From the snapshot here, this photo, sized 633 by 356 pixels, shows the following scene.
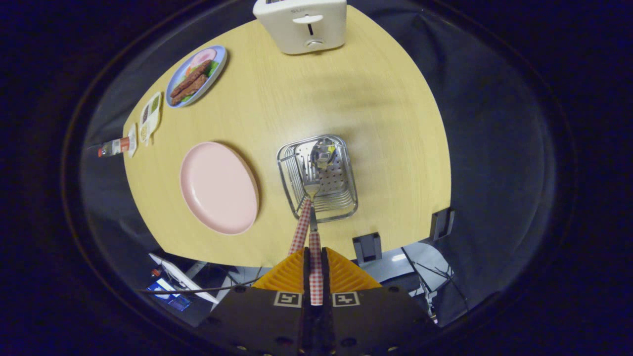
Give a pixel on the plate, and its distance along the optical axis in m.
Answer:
[217,188], 0.278 m

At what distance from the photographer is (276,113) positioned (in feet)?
0.81

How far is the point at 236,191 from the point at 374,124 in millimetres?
287

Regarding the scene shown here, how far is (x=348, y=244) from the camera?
287 millimetres

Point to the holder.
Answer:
[318,176]

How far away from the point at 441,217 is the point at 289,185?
0.32 m

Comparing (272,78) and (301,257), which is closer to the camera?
(301,257)

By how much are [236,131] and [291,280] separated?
0.932 feet

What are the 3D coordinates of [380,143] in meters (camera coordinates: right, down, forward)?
(0.099, -0.072, 0.248)

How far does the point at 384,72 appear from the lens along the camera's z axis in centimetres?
21.5

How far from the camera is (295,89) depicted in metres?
0.23

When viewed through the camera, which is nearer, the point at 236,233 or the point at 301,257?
the point at 301,257

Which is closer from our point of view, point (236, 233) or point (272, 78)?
point (272, 78)

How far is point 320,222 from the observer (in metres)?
0.28

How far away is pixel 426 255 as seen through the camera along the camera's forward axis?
1.09 metres

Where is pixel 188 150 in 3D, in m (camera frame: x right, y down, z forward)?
(-0.303, -0.082, 0.261)

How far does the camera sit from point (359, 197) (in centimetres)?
26.8

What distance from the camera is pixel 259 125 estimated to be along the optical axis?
0.25 meters

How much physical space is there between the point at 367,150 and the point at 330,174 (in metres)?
0.08
